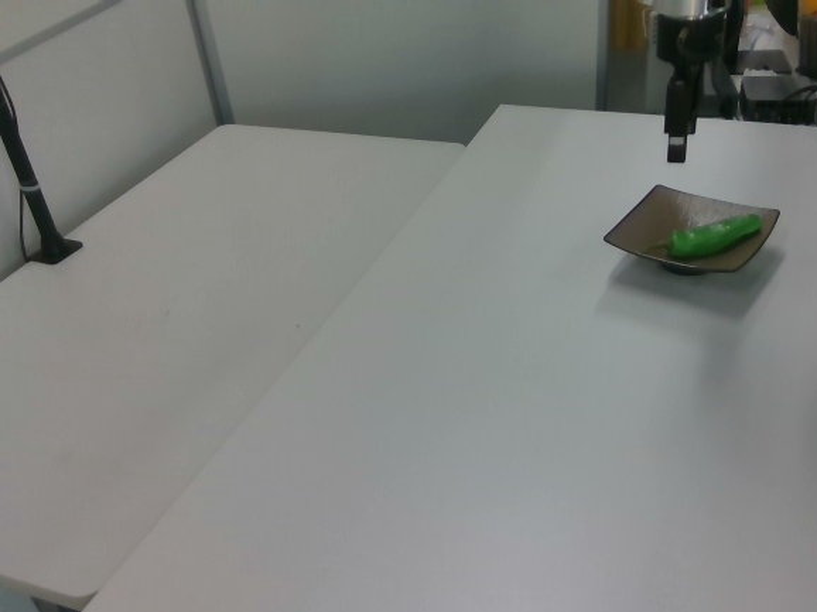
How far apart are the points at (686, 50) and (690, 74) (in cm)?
2.9
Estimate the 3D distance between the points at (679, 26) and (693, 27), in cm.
1.6
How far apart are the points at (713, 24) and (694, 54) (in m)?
0.036
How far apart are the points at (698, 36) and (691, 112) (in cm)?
8.7
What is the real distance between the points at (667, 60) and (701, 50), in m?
0.040
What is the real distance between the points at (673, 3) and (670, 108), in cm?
11.4
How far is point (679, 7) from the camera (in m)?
0.965
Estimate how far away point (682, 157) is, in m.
1.054
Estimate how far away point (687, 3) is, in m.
0.958
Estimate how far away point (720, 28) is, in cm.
99.0
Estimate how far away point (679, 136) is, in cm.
103.3
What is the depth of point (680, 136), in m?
1.032
